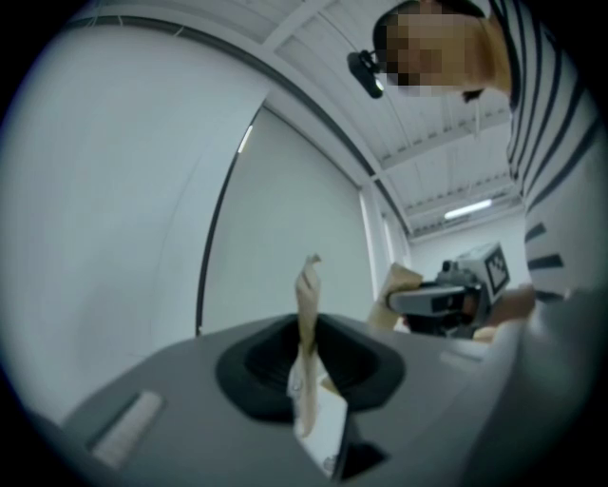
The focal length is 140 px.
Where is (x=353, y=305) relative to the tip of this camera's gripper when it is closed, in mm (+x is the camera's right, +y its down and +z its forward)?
(360, 424, 899)

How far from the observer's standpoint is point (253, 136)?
72.7cm

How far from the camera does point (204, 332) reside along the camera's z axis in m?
0.358

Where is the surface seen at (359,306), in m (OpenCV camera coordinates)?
(0.441, 0.519, 1.071)

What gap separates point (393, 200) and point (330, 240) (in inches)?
78.85

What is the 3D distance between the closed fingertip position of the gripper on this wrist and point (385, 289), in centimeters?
12.1

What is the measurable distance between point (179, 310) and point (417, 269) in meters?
4.668

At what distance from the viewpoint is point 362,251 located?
137.9 centimetres

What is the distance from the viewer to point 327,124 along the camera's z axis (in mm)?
1239

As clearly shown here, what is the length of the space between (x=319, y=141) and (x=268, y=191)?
989 mm

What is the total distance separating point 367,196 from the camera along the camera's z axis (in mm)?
1751

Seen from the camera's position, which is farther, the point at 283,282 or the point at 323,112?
the point at 323,112

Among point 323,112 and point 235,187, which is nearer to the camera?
point 235,187

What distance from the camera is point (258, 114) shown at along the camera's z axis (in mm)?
813

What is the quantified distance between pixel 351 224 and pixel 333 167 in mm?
661

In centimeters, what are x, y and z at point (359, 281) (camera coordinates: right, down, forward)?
(46.9, 32.9, 117.6)

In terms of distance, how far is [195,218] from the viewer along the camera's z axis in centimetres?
29.9

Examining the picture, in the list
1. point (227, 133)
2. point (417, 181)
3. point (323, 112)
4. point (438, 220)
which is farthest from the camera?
point (438, 220)

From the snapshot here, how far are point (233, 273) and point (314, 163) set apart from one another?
43.98 inches

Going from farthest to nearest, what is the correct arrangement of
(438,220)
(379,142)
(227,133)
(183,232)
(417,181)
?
1. (438,220)
2. (417,181)
3. (379,142)
4. (227,133)
5. (183,232)

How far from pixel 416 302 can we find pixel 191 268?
413mm

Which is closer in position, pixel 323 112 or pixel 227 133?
pixel 227 133

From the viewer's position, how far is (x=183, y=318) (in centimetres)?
23.0

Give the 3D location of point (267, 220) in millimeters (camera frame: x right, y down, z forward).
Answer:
(-179, -109, 660)

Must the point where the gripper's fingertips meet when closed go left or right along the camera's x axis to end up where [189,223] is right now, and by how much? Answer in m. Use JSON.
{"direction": "left", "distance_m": 0.285}

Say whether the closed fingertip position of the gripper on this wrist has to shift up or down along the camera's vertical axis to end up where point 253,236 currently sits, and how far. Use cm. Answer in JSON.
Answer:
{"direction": "up", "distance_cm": 8.2}

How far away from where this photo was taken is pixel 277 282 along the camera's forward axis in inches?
23.92
